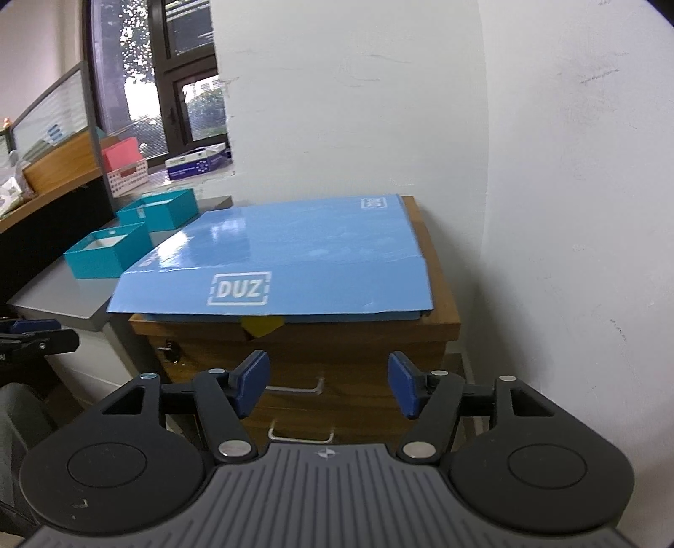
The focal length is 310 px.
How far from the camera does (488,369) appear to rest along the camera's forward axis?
64.0 centimetres

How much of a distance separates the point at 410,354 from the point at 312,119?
0.526m

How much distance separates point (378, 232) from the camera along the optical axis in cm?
33.2

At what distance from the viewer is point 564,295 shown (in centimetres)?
32.5

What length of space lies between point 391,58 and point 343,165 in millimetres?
264

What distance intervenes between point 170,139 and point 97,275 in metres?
1.525

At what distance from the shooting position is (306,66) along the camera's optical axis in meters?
0.547

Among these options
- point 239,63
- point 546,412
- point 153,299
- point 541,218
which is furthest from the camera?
point 239,63

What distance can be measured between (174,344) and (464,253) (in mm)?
651

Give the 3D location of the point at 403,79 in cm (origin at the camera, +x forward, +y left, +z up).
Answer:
(53.3, -15.3, 41.2)

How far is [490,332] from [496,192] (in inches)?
12.33

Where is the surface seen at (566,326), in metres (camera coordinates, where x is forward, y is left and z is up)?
(0.317, -0.308, -0.059)

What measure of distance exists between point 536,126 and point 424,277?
33.0cm

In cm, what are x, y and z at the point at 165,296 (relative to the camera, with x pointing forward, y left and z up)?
(28.5, 16.4, -1.5)

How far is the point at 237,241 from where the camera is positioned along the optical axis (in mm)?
354

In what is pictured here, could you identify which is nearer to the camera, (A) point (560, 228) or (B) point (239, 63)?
(A) point (560, 228)

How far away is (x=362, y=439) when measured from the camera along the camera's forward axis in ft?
1.443

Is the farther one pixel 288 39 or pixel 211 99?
pixel 211 99

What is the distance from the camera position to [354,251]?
29.5 centimetres

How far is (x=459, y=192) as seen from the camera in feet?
2.096

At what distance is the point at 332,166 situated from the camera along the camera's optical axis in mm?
659

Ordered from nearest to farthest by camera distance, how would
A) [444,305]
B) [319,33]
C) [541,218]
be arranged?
[444,305] → [541,218] → [319,33]

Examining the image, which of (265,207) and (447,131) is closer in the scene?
(265,207)
